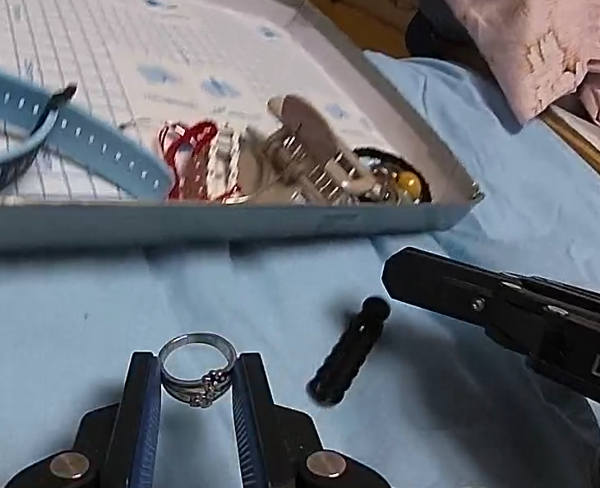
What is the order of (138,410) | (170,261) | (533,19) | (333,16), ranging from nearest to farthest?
(138,410)
(170,261)
(533,19)
(333,16)

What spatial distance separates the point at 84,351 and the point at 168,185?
0.07 m

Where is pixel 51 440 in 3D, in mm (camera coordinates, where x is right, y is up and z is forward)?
(-59, -49, 107)

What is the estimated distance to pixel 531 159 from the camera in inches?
17.04

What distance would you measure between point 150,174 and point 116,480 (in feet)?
0.41

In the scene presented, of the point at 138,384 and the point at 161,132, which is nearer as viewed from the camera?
the point at 138,384

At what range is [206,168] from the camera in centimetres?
20.5

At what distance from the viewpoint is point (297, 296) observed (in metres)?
0.20

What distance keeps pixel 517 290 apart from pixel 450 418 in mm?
59

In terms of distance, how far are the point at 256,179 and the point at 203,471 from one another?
0.13 meters

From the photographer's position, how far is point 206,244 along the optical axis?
0.19m

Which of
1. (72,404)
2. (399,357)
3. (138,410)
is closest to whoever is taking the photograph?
(138,410)

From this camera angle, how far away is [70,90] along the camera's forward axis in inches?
6.12

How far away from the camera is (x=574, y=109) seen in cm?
77.6

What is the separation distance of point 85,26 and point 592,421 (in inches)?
12.53

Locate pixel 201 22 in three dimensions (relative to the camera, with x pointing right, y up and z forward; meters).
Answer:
(-0.063, 0.154, 0.324)

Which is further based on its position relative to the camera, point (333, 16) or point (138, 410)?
point (333, 16)

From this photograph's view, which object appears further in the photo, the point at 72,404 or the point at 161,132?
the point at 161,132

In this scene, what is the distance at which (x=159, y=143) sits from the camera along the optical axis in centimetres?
20.4

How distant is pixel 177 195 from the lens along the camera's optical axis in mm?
189

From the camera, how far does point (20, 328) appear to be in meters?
0.12

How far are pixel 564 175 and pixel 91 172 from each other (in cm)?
41.7

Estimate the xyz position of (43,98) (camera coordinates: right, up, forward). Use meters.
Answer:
(-0.085, 0.050, 0.150)
